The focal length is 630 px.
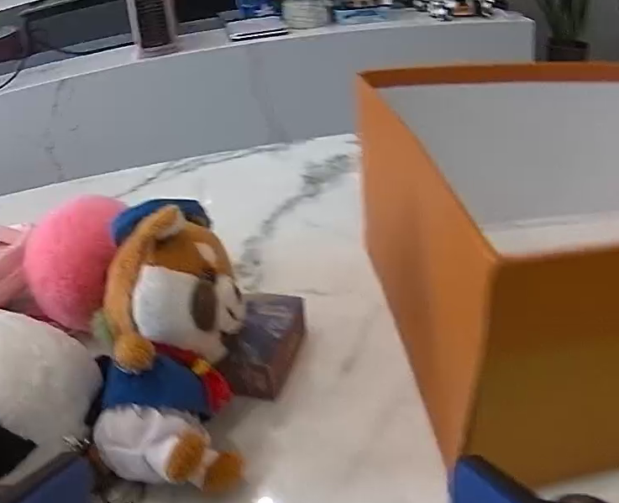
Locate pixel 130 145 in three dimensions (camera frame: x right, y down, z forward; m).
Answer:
(-0.454, -0.277, 1.560)

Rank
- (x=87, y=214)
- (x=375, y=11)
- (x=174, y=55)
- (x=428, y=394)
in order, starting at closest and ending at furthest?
(x=428, y=394)
(x=87, y=214)
(x=174, y=55)
(x=375, y=11)

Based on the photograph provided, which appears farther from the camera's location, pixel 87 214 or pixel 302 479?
pixel 87 214

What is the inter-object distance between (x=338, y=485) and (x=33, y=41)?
1.729 m

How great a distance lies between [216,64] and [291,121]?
251mm

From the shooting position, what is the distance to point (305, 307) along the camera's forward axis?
369mm

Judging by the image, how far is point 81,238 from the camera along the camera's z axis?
12.74 inches

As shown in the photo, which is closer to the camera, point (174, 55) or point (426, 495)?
point (426, 495)

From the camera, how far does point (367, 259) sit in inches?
16.21

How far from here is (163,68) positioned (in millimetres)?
1475

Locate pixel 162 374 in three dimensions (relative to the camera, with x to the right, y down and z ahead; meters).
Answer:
(-0.060, 0.050, 0.249)

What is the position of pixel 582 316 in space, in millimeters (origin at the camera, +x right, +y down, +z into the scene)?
(91, 20, 196)

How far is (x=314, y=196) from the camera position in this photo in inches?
19.42

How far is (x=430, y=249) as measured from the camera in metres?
0.252

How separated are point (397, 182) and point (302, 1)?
1414 millimetres

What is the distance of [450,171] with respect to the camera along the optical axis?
39.8 cm

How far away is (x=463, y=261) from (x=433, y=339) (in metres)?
0.063

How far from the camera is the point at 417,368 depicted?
0.305 meters

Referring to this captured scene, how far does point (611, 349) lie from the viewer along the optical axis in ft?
0.675

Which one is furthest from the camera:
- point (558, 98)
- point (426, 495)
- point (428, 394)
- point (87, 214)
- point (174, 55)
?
point (174, 55)

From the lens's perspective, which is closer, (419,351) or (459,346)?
(459,346)

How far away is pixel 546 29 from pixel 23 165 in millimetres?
1650
